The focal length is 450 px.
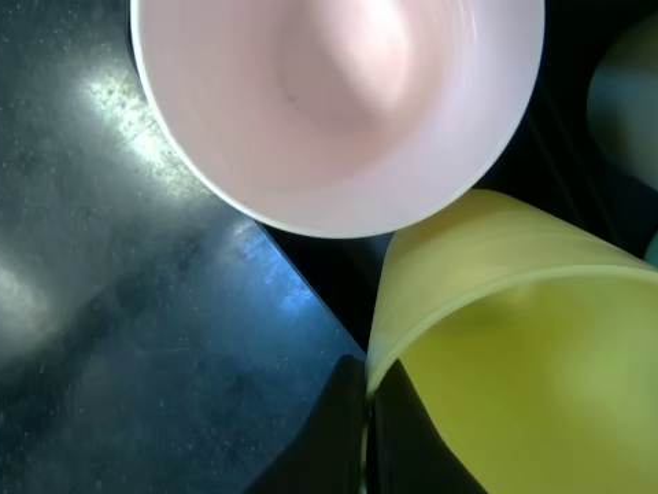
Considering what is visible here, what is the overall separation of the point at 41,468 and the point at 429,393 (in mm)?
216

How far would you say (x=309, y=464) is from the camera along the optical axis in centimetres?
6.2

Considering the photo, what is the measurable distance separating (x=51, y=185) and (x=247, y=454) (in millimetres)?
156

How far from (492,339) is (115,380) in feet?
0.566

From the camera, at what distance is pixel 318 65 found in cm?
15.7

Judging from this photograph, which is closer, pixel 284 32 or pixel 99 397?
pixel 284 32

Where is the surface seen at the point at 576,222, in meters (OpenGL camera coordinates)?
(0.100, 0.010, -0.175)

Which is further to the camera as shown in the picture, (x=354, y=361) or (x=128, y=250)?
(x=128, y=250)

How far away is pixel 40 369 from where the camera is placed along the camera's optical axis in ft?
0.695

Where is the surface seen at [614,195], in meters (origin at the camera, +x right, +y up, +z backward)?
(0.113, 0.020, -0.171)

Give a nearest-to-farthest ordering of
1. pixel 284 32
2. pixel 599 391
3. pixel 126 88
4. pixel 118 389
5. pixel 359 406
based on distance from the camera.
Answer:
pixel 359 406
pixel 599 391
pixel 284 32
pixel 126 88
pixel 118 389

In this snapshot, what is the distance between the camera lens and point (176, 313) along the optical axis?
0.662ft

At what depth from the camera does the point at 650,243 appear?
17.5cm

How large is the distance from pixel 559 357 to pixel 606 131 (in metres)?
0.079

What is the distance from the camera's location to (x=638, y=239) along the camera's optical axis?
0.579 ft

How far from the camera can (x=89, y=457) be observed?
0.229m

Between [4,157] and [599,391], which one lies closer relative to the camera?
[599,391]

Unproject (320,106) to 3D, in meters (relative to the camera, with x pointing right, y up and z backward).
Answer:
(-0.003, 0.050, -0.160)

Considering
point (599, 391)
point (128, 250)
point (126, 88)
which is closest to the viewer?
point (599, 391)

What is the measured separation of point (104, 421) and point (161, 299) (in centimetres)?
7.6

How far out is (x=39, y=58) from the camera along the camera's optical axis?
16.7cm

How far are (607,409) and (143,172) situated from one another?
0.586ft

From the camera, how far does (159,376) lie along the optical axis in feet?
0.698
